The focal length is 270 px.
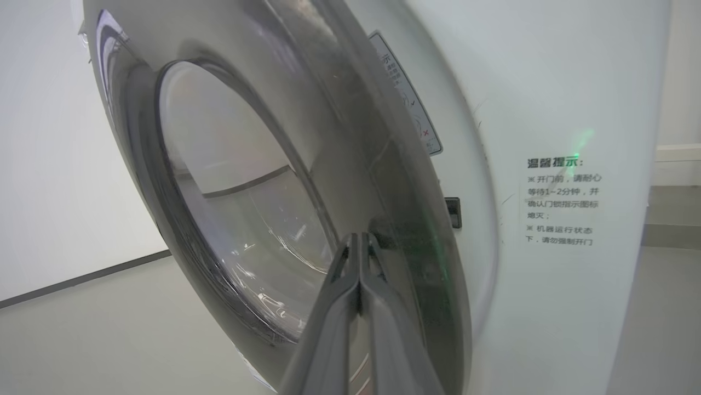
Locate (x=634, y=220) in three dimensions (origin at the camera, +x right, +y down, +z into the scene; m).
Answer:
(0.119, 0.011, 0.106)

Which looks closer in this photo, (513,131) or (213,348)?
(513,131)

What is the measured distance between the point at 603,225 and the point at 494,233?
0.05 meters

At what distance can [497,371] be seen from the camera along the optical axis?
18.7 cm

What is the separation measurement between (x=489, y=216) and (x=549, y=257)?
0.04 metres

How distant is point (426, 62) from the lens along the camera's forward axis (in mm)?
138

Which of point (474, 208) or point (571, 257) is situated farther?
point (474, 208)

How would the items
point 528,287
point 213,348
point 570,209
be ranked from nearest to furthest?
point 570,209, point 528,287, point 213,348

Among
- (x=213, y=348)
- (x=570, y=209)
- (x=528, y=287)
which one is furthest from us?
(x=213, y=348)

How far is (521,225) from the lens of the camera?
0.14m

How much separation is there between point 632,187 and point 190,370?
3.089 feet

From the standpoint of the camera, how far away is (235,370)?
2.207 feet

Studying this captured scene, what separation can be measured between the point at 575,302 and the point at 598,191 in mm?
61

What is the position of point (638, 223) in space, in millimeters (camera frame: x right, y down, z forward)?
(121, 11, 106)

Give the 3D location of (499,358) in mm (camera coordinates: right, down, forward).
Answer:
(105, 113, 183)

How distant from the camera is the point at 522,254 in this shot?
0.484 ft

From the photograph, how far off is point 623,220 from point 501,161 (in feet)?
0.18

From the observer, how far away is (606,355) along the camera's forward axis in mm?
131

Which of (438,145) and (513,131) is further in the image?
(438,145)

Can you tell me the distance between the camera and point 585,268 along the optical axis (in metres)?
0.12

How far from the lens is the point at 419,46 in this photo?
0.443 ft

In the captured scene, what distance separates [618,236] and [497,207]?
0.05 m

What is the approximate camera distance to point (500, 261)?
162 mm
